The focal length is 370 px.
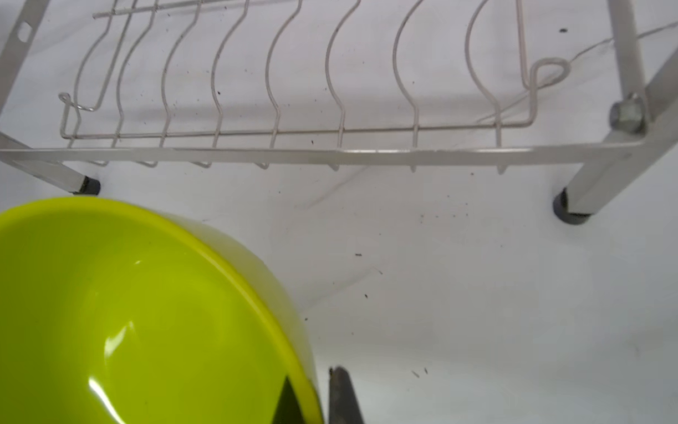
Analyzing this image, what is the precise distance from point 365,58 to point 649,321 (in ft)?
0.630

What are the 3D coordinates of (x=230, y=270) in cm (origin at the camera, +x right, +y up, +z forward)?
(-2.2, -1.1, 7.5)

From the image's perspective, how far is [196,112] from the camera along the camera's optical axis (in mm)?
260

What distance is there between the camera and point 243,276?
0.076 meters

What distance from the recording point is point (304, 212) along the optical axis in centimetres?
22.3

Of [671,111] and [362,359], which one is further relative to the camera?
[362,359]

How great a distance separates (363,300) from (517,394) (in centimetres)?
7.7

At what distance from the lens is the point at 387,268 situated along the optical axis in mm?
204

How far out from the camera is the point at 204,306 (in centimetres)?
12.3

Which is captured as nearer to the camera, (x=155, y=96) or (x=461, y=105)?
(x=461, y=105)

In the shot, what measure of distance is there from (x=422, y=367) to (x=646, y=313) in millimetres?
99

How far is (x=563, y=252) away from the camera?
189mm

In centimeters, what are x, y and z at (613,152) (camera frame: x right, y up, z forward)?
(8.4, 1.8, 12.0)

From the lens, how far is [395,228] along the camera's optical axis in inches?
8.22

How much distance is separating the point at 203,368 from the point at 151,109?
0.703 ft

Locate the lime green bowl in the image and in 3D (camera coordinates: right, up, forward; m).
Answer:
(94, 364), at (-0.085, -0.049, 0.126)

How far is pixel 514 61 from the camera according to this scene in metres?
0.219
